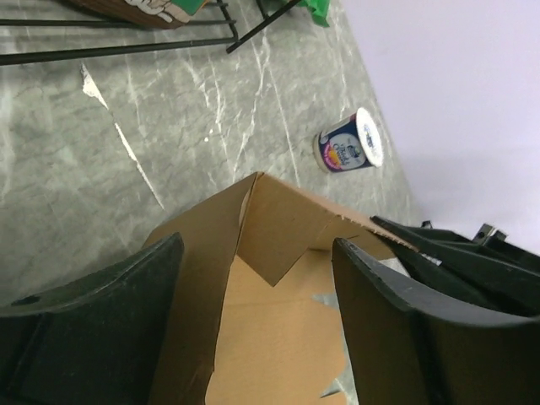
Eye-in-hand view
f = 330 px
Compared with the cardboard @ (250, 339), the yogurt cup sits to the right in the photo.
In distance from the camera, the cardboard @ (250, 339) compared with the yogurt cup is closer.
The vertical direction in the picture that takes the cardboard @ (250, 339) to the yogurt cup is up.
